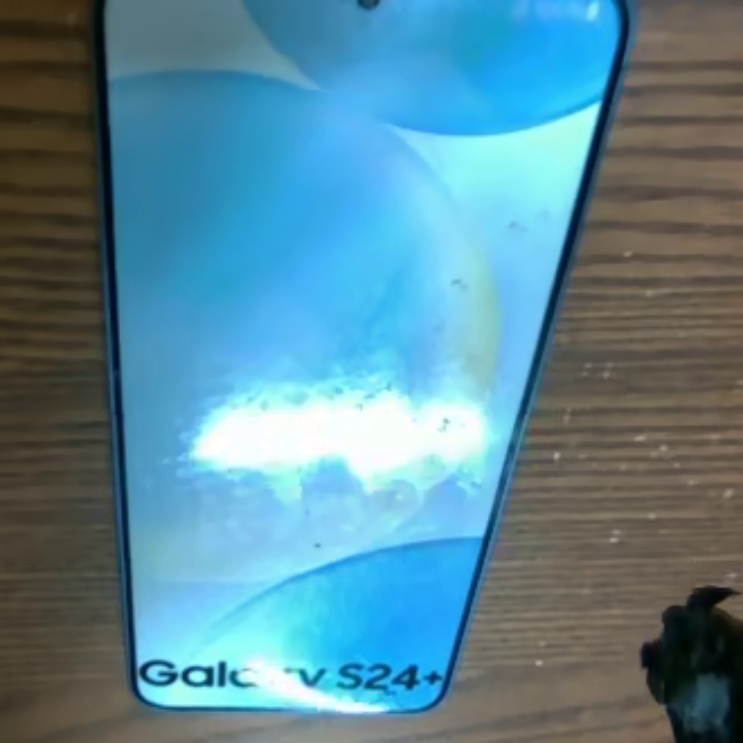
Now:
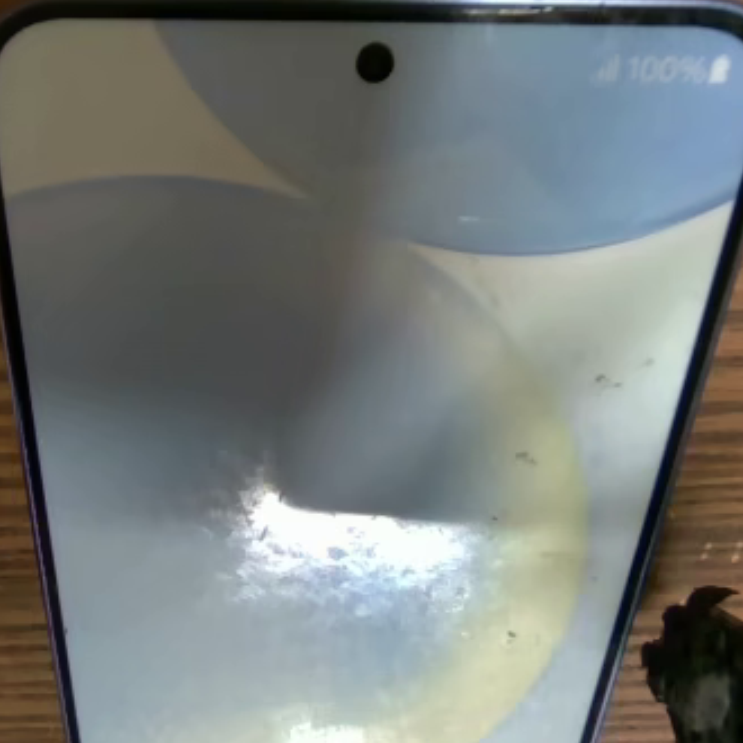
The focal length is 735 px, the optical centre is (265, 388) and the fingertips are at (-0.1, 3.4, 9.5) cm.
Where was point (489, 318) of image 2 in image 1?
[438, 180]
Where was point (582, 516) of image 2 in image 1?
[499, 334]
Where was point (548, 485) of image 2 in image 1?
[474, 307]
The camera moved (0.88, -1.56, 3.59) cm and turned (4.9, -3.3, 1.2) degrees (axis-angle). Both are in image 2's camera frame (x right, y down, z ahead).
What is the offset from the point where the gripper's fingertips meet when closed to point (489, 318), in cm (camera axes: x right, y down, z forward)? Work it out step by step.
Match in image 1: (438, 180)
Lens distortion: small
Corrected for the turn = (438, 180) rotated by (-4.9, 3.3, -1.2) degrees = (476, 240)
Disparity in y = 240 − 318 = -78 px
Pixels from centre = 240 − 388 = -148 px
Depth = (focal length × move down − pixels from centre × move ahead) / disparity = (735 × (-1.56) − (-148) × 3.59) / (-78) = (-1146.6 − (-531.32)) / (-78) = -615.28 / (-78) = 7.9 cm
Right of the camera = (x − centre x) × depth / focal length = (489 − 265) × 7.9 / 735 = 2.4 cm
Down from the camera = (y − centre y) × depth / focal length = (318 − 388) × 7.9 / 735 = -0.8 cm
Offset = (right, down, depth) − fingertips = (2.4, -0.8, 7.9) − (-0.1, 3.4, 9.5) = (2.5, -4.2, -1.6) cm
If I closed now, would that point be between the fingertips? no
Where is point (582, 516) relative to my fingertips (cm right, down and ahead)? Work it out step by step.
Match in image 1: (499, 334)
Lens distortion: small
Corrected for the turn = (499, 334) rotated by (-4.9, 3.3, -1.2) degrees = (545, 391)
Disparity in y = 391 − 516 = -125 px
Pixels from centre = 391 − 388 = 3 px
Depth = (focal length × move down − pixels from centre × move ahead) / disparity = (735 × (-1.56) − 3 × 3.59) / (-125) = (-1146.6 − 10.77) / (-125) = -1157.37 / (-125) = 9.3 cm
Right of the camera = (x − centre x) × depth / focal length = (582 − 265) × 9.3 / 735 = 4.0 cm
Down from the camera = (y − centre y) × depth / focal length = (516 − 388) × 9.3 / 735 = 1.6 cm
Offset = (right, down, depth) − fingertips = (4.0, 1.6, 9.3) − (-0.1, 3.4, 9.5) = (4.1, -1.8, -0.2) cm
If I closed now, would that point be between the fingertips? maybe
